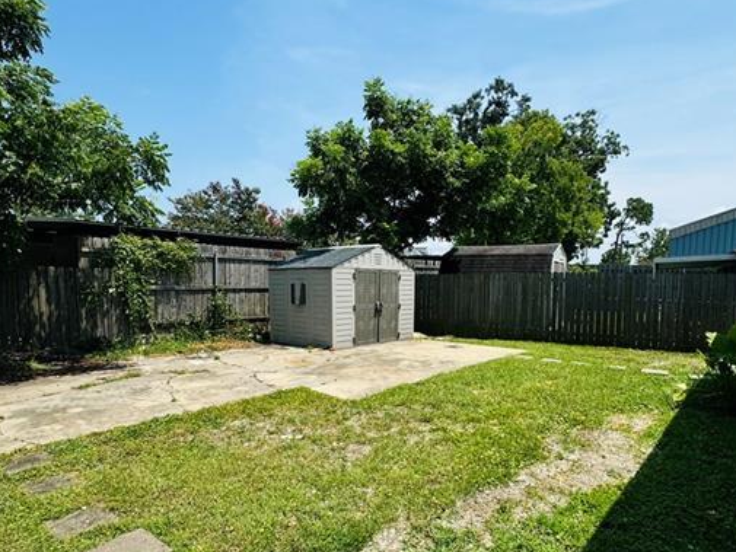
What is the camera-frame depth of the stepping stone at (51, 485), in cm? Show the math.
Opposite edges: (28, 489), (75, 479)
Physical span across the line of sight ≈ 32.8 cm
Apparent span = √((75 - 28)² + (489 - 479)²) = 48 px
Focal length ≈ 450 px
Distance = focal length × physical span / apparent span = 450 × 32.8 / 48 = 307.5 cm
